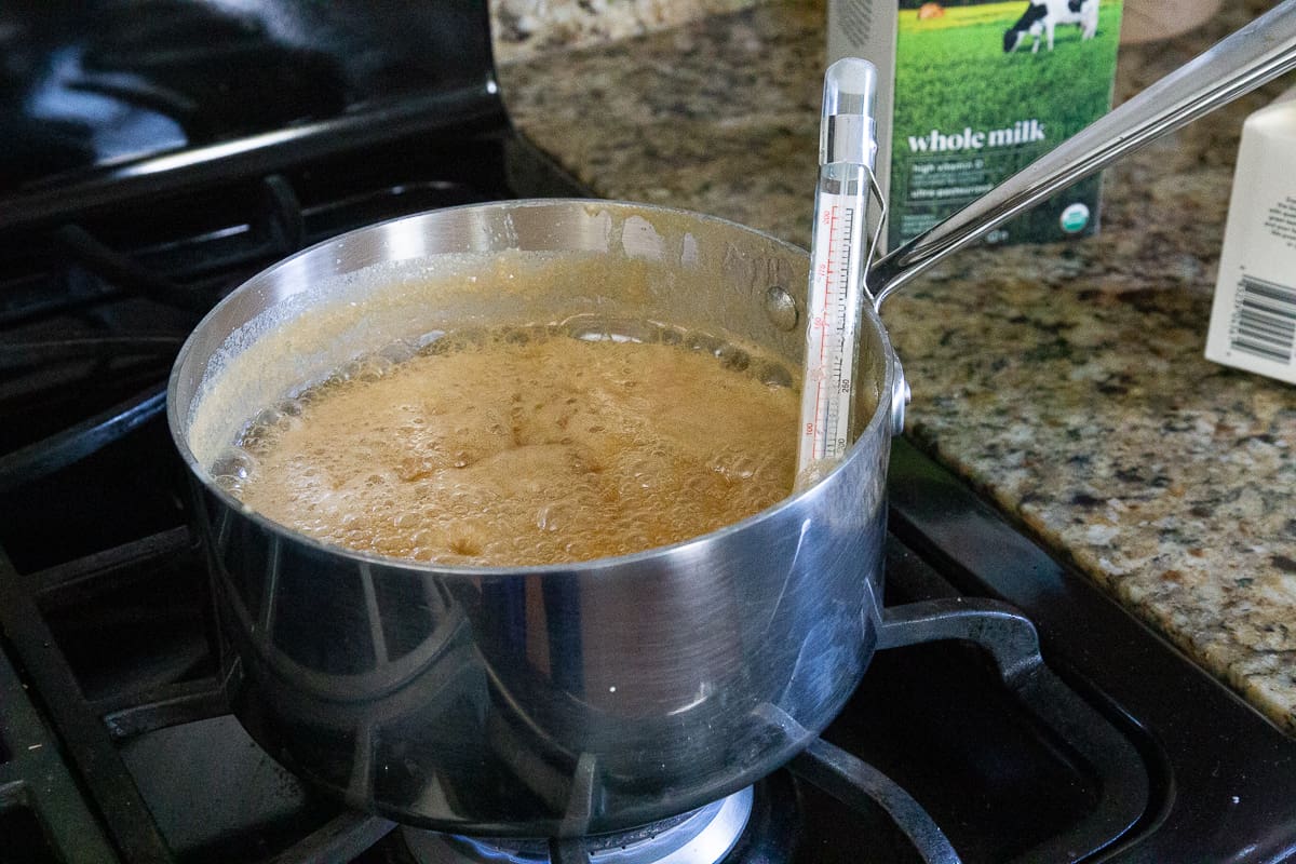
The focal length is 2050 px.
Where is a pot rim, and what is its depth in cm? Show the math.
Pixel: (524, 571)
Edges: (171, 427), (887, 410)
Size in the image = √((887 - 171)² + (427 - 410)²) = 716 px
Real size ≈ 19.7 cm
Depth = focal length · real size / size in the image = 2050 · 19.7 / 716 = 56.4 cm
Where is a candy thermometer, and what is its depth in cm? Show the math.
Pixel: (836, 259)
Edges: (817, 473), (851, 57)
Size in the image = √((851 - 817)² + (473 - 57)²) = 417 px
Real size ≈ 13.0 cm
Depth = focal length · real size / size in the image = 2050 · 13.0 / 417 = 63.9 cm
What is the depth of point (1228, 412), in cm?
80.7
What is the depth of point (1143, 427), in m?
0.801
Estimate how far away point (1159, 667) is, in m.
0.690
